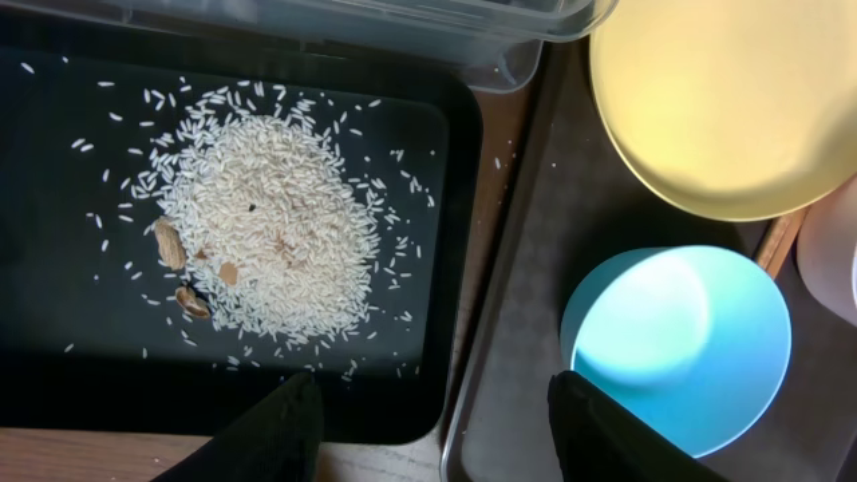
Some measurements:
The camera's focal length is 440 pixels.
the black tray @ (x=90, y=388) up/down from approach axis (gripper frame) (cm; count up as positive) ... -10.8
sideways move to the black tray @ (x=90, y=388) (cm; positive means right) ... -19.1
